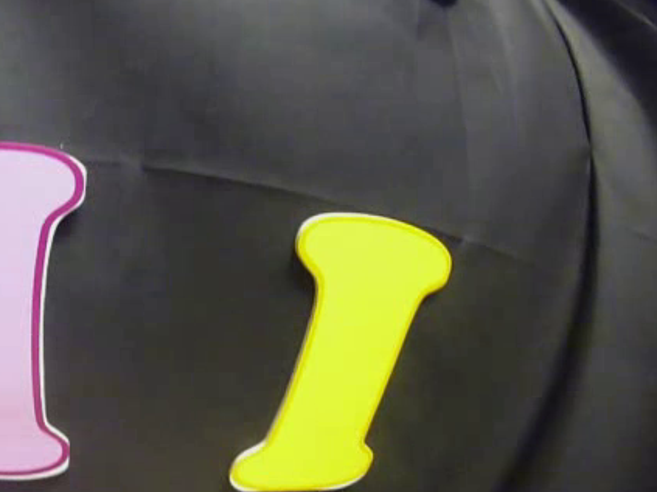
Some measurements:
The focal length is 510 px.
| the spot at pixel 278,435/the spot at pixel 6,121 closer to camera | spot at pixel 6,121 |
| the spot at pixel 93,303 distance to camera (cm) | 32 |
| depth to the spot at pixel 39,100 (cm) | 30 |
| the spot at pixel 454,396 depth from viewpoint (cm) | 52 |
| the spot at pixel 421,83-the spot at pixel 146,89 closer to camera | spot at pixel 146,89 |
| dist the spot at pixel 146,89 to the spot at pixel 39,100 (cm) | 8 |
